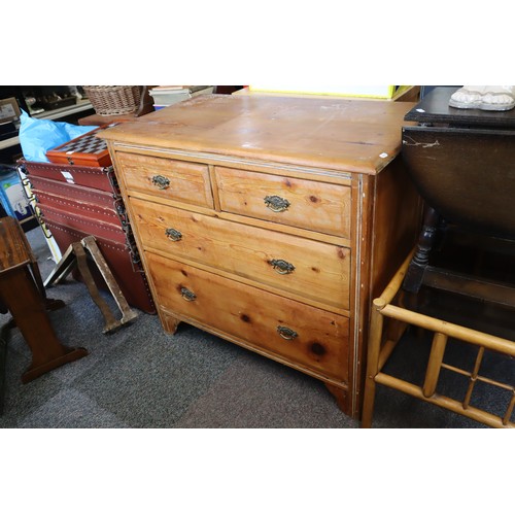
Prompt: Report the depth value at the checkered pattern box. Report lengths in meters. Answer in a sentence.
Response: In this image, the depth of the checkered pattern box is roughly 2.62 metres.

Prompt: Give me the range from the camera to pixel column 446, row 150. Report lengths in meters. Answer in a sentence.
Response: From where the picture was taken, pixel column 446, row 150 is about 1.78 metres away.

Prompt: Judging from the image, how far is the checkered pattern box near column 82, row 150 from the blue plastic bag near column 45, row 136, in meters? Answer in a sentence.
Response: Between the checkered pattern box near column 82, row 150 and the blue plastic bag near column 45, row 136, the distance is 0.35 metres.

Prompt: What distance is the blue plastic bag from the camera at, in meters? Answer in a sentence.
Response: The image puts the blue plastic bag at a depth of 2.87 metres.

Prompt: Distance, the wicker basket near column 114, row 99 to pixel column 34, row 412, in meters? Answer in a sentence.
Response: The distance from the wicker basket near column 114, row 99 to pixel column 34, row 412 is 1.53 metres.

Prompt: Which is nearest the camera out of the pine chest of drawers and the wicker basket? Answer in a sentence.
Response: Comparing the pine chest of drawers and the wicker basket, the smaller distance from the camera belongs to the pine chest of drawers.

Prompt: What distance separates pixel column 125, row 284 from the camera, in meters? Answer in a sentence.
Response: Relative to the camera, pixel column 125, row 284 sits at a depth of 2.87 metres.

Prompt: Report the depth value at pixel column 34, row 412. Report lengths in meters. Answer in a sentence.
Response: From the viewpoint of this photo, pixel column 34, row 412 is 2.46 metres away.

